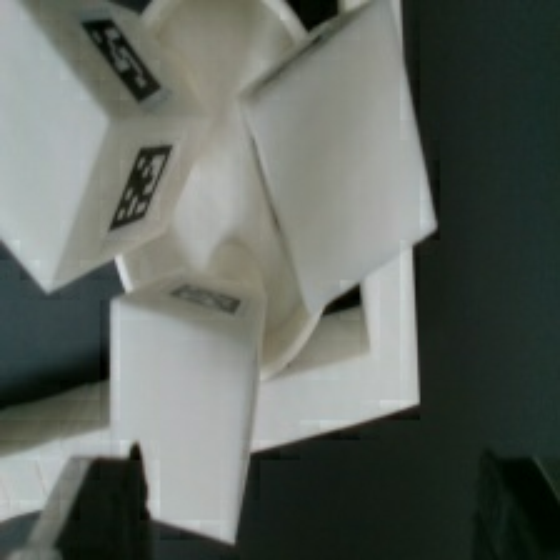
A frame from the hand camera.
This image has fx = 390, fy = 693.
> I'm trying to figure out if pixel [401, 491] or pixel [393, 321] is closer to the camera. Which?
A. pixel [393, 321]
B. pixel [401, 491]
A.
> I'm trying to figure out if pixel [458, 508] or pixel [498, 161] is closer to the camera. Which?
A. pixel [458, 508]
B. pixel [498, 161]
B.
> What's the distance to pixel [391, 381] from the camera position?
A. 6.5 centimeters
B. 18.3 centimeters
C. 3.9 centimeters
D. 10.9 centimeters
B.
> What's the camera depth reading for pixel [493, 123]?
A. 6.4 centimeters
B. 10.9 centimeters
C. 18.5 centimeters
C.
